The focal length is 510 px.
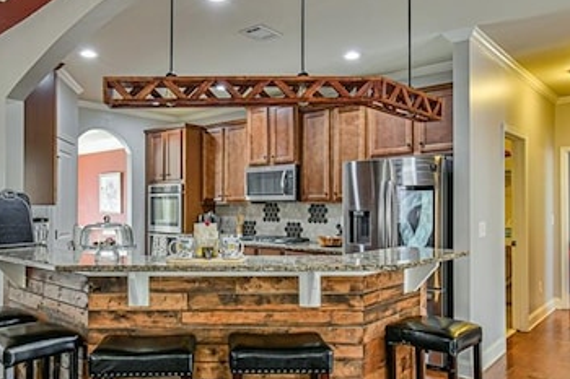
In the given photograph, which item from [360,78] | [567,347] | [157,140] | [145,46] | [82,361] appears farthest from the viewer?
[157,140]

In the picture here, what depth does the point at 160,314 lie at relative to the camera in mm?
2424

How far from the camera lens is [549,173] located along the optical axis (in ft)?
22.0

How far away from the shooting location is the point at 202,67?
5098 millimetres

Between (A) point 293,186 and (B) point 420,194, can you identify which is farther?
(A) point 293,186

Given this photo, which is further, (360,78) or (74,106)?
(74,106)

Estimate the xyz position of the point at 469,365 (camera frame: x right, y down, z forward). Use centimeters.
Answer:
(143, 140, 419)

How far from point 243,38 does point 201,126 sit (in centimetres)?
257

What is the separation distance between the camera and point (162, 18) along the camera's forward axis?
3712mm

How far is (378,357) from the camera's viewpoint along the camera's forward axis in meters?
2.74

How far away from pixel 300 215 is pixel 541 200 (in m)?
2.78

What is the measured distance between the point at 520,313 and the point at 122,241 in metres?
4.65

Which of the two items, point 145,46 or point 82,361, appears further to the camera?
point 145,46

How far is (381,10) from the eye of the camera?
3746 mm

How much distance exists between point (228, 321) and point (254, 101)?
4.18 feet

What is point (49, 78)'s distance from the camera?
4.25m

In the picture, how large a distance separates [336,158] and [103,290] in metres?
3.49

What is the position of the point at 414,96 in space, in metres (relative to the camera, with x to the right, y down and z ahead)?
(0.84, -0.62, 3.55)

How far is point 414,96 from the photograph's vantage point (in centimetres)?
355

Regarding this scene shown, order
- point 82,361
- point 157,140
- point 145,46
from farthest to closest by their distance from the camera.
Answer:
point 157,140, point 145,46, point 82,361

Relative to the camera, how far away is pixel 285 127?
575 centimetres

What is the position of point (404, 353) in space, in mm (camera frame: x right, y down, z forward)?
(673, 954, 3008)

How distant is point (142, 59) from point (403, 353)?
3.43m
